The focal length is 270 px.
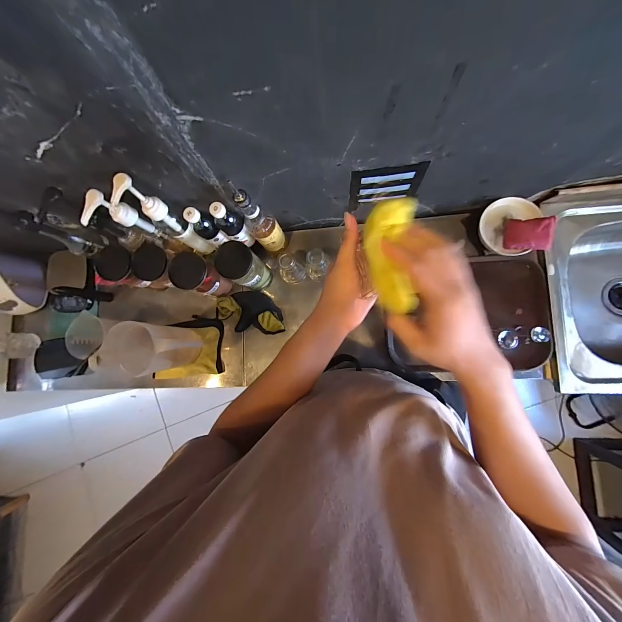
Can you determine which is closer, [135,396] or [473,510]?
[473,510]

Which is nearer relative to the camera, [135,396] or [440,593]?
[440,593]

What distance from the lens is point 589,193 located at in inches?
24.89

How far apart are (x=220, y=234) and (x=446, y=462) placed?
66.8 cm

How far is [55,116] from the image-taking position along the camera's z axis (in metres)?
0.38

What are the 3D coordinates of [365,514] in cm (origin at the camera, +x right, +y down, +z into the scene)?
(4.2, 15.6, 20.4)

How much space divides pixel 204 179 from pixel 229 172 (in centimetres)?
5.4

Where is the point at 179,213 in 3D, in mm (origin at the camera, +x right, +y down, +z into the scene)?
(-307, -229, 624)

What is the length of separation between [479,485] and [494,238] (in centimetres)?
62.6

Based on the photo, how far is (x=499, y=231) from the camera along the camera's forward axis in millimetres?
672

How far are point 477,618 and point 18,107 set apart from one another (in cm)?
70.6

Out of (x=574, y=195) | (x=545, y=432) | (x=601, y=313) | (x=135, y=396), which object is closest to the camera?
(x=574, y=195)

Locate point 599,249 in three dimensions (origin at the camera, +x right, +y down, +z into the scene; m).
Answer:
(0.840, -0.179, 0.777)

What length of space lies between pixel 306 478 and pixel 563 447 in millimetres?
1651

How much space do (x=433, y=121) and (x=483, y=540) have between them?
1.731 feet

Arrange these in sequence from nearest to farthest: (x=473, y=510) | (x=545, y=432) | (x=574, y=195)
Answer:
(x=473, y=510) → (x=574, y=195) → (x=545, y=432)

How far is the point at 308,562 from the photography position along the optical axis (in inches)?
6.75

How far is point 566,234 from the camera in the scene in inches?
27.40

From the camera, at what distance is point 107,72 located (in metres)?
0.32

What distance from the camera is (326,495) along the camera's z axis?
0.21 metres

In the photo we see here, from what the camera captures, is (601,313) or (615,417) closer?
(601,313)

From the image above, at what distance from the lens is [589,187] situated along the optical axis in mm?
619

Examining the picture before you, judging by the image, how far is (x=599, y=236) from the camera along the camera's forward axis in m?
0.74
